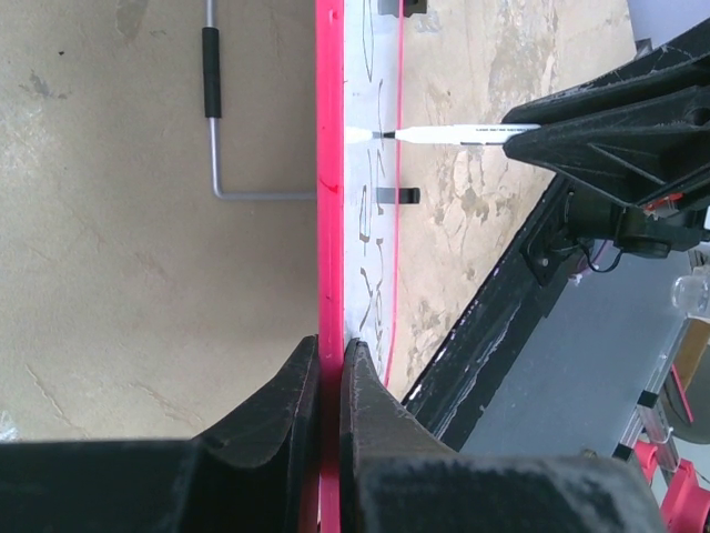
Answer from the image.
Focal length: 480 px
In camera coordinates, the point at (620,147) has a depth of 22.5 centimetres.
The camera sees the point at (29,189) at a depth of 24.8 centimetres.
Going straight from the point at (81,338) to the point at (535,352) covers 49.9 centimetres.
Relative to the camera, the point at (304,82) is deeper than the point at (81,338) by 6.7 centimetres.
